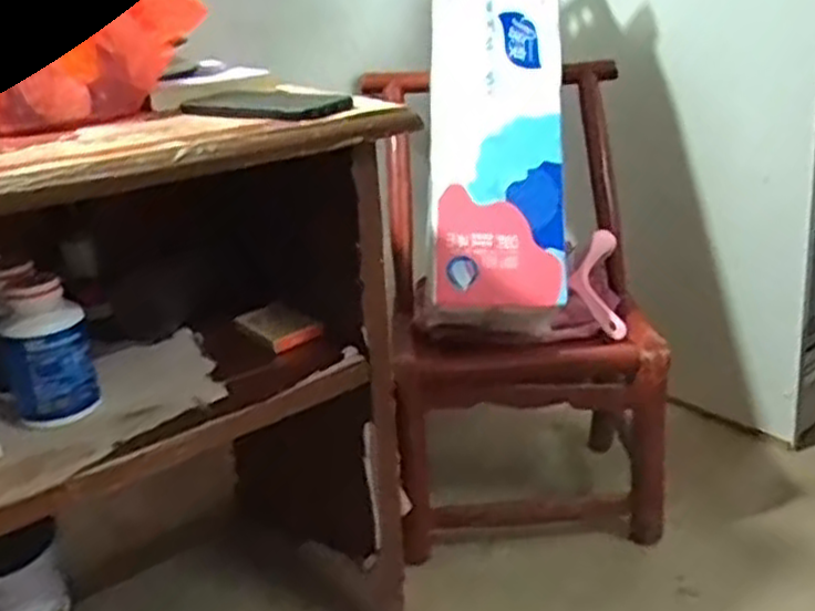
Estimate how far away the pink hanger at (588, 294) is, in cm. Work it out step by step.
Endpoints: (600, 229), (612, 340)
Physical size ≈ 15.9 cm
Apparent size = √((612 - 600)² + (340 - 229)²) = 112 px
Focal length ≈ 840 px
Depth = focal length · physical size / apparent size = 840 · 15.9 / 112 = 119.2 cm
